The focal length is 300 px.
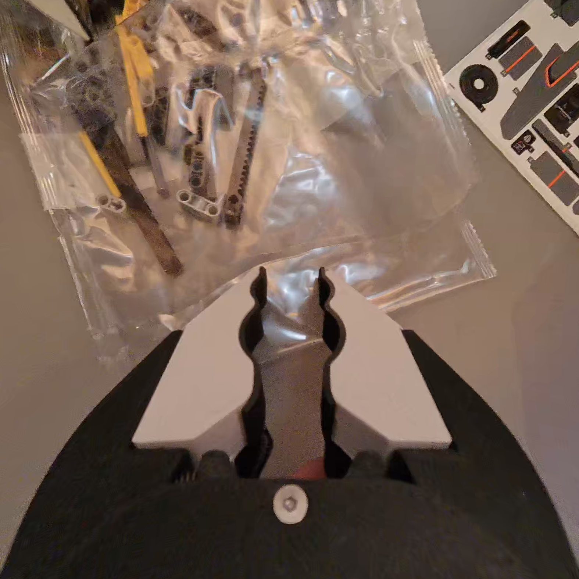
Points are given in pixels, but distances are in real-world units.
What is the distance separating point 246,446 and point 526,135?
233 millimetres

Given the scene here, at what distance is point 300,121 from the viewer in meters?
0.165

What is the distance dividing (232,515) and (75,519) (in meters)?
0.027

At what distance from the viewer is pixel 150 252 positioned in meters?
0.156

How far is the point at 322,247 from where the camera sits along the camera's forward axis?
160 mm

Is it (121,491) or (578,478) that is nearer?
(121,491)

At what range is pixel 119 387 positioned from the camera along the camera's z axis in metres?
0.074

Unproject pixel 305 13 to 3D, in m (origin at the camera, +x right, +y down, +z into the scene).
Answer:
(0.009, -0.152, 0.170)

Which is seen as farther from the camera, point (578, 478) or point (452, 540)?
point (578, 478)

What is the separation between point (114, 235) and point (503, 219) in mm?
213

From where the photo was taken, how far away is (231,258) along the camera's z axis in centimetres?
15.7

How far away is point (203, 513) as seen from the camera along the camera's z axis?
0.047 meters

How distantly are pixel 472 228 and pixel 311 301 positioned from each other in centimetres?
10.0

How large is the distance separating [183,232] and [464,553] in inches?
6.18

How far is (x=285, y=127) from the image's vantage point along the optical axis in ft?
0.538

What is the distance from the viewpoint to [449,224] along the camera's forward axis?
165mm

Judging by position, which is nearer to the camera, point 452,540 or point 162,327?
point 452,540

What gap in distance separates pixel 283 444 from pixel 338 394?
0.312 feet

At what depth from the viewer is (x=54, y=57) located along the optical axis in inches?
6.44

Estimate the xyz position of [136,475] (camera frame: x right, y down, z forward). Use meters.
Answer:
(-0.029, 0.036, 0.056)

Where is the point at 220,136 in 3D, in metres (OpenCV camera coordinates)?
(-0.037, -0.081, 0.161)
